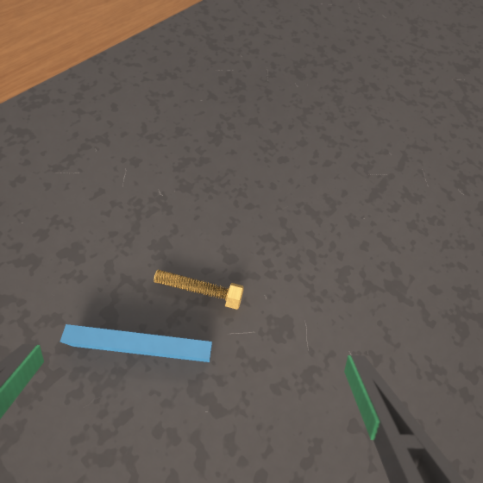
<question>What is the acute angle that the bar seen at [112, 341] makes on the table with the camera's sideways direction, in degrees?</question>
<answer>6 deg</answer>
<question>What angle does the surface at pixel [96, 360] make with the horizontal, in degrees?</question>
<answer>0 deg</answer>
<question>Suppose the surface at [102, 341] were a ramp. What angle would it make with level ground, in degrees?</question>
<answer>1 deg</answer>
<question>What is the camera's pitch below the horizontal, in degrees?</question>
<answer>64 deg</answer>
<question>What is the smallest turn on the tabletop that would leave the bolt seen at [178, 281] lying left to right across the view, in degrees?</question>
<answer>13 deg</answer>
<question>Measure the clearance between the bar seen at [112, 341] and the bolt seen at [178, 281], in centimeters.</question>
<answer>2.2 centimetres</answer>
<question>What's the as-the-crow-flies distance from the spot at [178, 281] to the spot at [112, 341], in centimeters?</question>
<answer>4.5 centimetres</answer>
